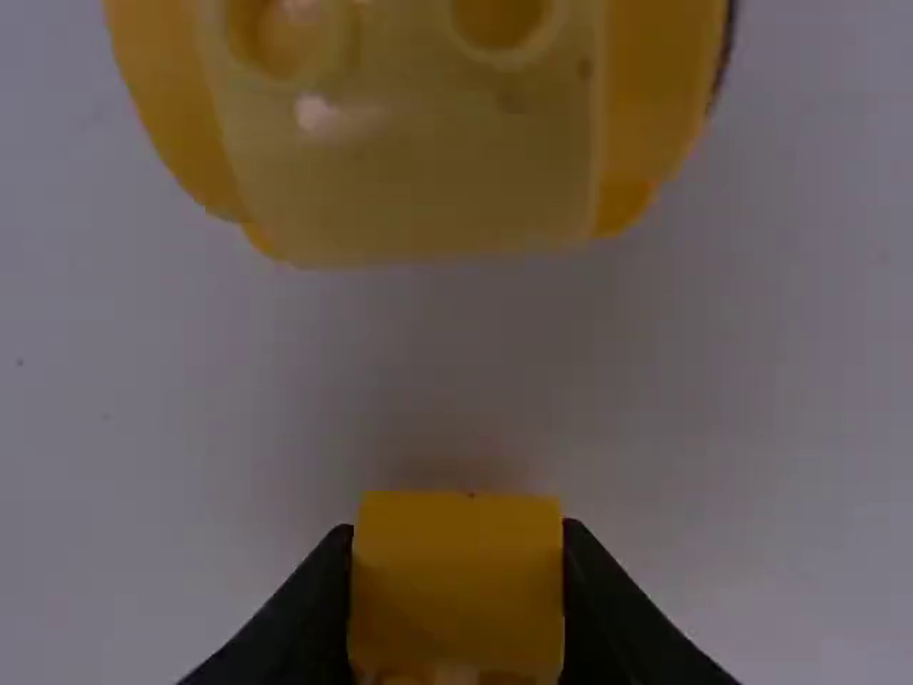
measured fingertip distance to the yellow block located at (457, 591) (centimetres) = 1.6
